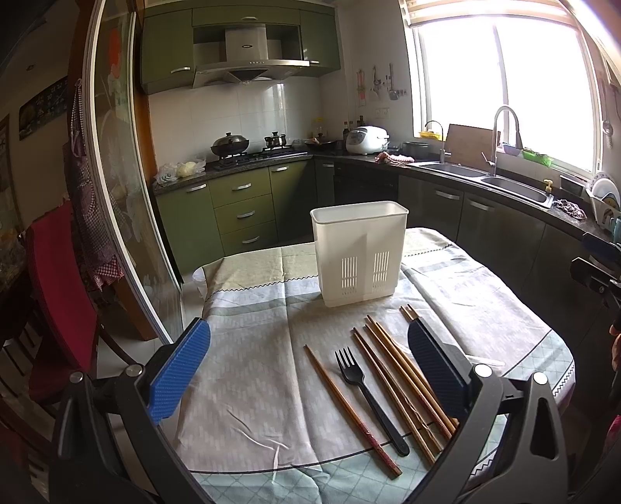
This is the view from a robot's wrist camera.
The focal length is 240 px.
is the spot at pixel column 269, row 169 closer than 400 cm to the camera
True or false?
true
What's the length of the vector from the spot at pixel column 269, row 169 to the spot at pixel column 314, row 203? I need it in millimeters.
520
